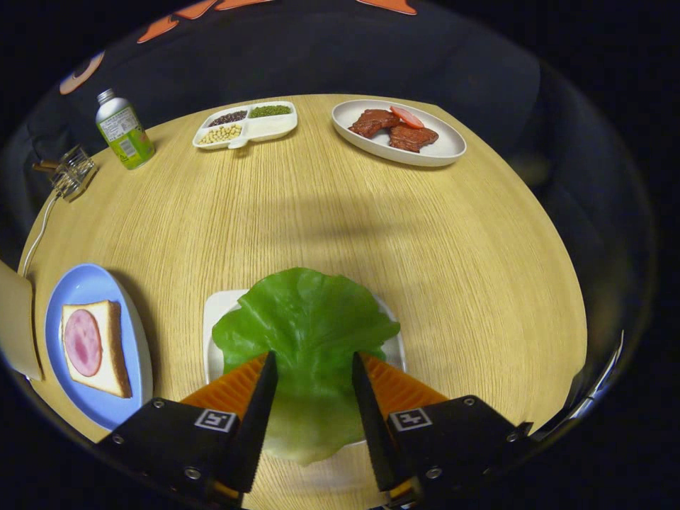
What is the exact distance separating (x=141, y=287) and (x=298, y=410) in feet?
0.618

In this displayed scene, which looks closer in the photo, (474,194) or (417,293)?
(417,293)

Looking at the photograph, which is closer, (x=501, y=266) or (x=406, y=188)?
(x=501, y=266)

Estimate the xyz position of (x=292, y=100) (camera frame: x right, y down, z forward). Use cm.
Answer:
(-8.5, -36.0, 36.4)

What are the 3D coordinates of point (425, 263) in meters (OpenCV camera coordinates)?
(0.076, 0.008, 0.196)

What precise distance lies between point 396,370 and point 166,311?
7.29 inches

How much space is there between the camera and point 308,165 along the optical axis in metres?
0.251

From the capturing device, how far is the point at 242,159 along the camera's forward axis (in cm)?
25.5

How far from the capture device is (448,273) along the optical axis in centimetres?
19.2

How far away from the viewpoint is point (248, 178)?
238mm

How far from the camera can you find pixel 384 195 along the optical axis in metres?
0.234

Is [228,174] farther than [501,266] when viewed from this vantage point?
Yes

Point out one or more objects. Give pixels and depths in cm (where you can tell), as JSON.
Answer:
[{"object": "flat beige panel", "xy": [8, 315]}, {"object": "round light wooden table", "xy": [309, 212], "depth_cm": 21.5}, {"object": "green-labelled metal can", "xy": [123, 129]}, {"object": "pale blue round plate", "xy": [90, 287]}, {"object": "small white square tray", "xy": [214, 315], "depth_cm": 15.0}]

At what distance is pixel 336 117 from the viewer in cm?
28.0

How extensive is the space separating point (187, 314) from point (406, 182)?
267 millimetres

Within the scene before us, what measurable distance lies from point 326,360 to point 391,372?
44 millimetres

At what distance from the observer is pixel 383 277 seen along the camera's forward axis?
0.186 m

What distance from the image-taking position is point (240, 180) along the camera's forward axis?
0.234 metres
